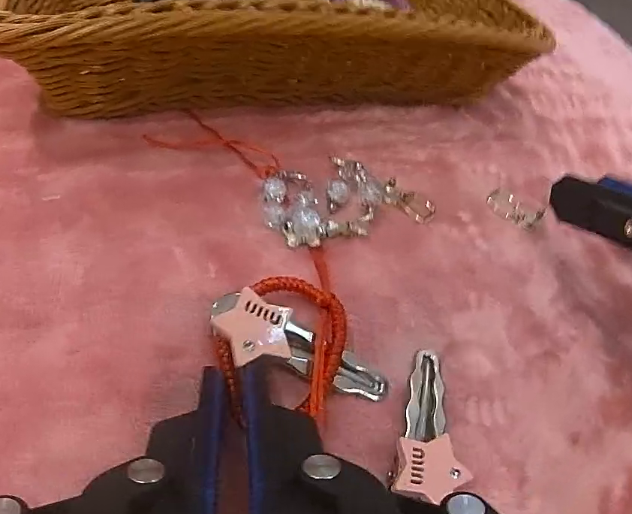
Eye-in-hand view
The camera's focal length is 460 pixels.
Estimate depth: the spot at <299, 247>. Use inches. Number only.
6.2
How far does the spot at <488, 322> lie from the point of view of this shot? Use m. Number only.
0.157
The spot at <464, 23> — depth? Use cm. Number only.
18.6
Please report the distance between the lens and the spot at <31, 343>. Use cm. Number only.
11.4
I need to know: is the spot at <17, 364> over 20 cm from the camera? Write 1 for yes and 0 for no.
0
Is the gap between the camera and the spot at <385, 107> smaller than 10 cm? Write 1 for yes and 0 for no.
0
